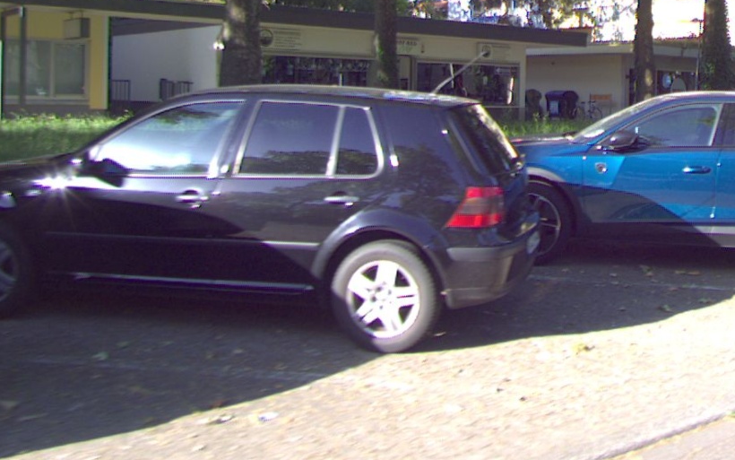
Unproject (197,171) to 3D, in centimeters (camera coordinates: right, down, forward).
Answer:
(-98, -35, 555)

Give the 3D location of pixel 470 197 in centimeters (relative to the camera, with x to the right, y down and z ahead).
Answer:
(59, -17, 507)

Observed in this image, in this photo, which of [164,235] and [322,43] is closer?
[164,235]

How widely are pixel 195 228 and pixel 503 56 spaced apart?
97.9ft

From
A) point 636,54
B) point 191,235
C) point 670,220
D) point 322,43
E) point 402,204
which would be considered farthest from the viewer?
point 322,43

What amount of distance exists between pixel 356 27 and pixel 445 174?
80.0 feet

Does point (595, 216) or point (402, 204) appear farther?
point (595, 216)

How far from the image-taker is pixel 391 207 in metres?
5.06

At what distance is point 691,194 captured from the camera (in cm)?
701

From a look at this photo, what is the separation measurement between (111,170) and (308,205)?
1.22 metres

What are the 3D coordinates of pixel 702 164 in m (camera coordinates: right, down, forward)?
(2.71, -0.48, 6.90)

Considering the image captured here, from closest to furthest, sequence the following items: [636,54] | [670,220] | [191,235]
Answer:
[191,235]
[670,220]
[636,54]

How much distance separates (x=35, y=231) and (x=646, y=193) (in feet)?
14.5

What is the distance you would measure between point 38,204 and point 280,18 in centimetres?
2163

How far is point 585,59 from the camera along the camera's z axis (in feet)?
131

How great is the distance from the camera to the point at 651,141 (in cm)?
711

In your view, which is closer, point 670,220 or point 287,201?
point 287,201

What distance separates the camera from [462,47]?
32.7 m

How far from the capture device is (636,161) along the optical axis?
7098mm

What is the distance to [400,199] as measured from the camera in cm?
507

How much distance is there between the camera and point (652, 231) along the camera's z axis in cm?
708

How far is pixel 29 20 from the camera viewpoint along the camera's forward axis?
26829 mm

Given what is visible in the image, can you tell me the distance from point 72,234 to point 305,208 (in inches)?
57.2
